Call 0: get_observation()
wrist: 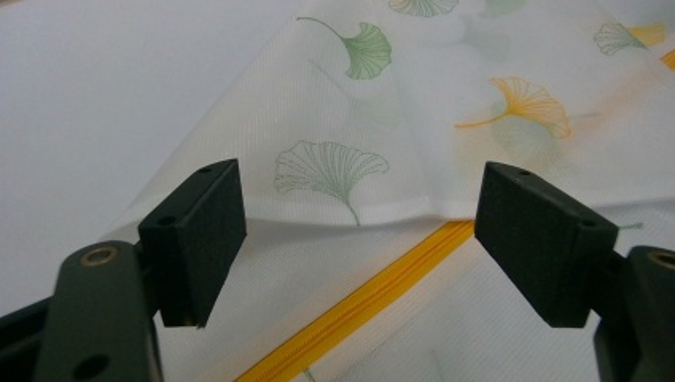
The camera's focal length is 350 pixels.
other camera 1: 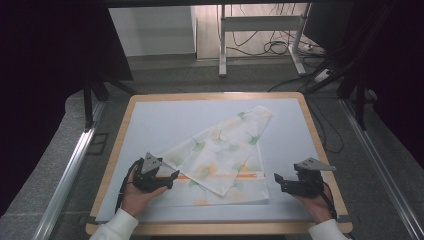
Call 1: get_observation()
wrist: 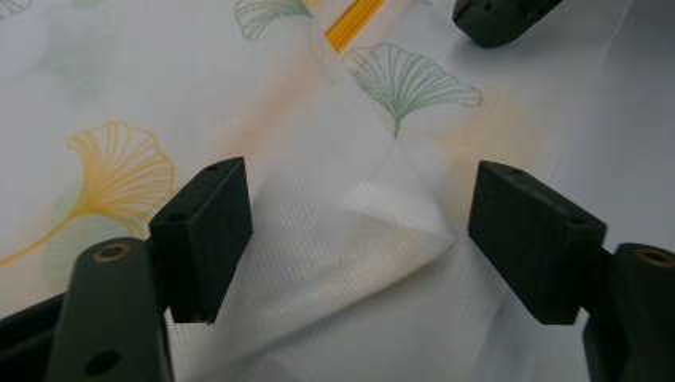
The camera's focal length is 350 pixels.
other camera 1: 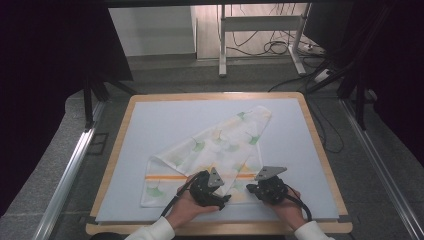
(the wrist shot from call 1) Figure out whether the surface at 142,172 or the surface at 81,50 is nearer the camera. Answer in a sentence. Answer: Of the surface at 81,50 and the surface at 142,172, the one in front from the camera's view is the surface at 142,172.
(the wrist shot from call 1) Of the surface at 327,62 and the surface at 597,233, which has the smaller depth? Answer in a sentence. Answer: Comparing the surface at 327,62 with the surface at 597,233, the nearer to the camera is the surface at 597,233.
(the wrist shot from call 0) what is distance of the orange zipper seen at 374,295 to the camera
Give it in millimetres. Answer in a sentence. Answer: In camera coordinates, the orange zipper seen at 374,295 has a depth of 140 mm.
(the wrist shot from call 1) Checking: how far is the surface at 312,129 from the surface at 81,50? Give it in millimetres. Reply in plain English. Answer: Straight-line distance, the surface at 312,129 to the surface at 81,50: 102 mm.
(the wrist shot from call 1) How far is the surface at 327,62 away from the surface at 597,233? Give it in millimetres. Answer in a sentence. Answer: From the surface at 327,62 to the surface at 597,233 it is 104 mm.
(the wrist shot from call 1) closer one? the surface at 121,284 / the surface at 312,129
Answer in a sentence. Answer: The nearer to the camera, of the surface at 121,284 and the surface at 312,129, is the surface at 121,284.
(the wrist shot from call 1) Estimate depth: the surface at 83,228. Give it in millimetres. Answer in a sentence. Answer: The camera depth at the surface at 83,228 is 108 mm.
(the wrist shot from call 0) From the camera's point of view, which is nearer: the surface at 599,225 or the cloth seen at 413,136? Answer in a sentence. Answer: Between the cloth seen at 413,136 and the surface at 599,225, the nearer to the camera turns out to be the surface at 599,225.
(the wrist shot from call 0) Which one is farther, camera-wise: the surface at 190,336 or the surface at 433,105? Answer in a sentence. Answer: From the camera's viewpoint, the farther of the surface at 190,336 and the surface at 433,105 is the surface at 433,105.
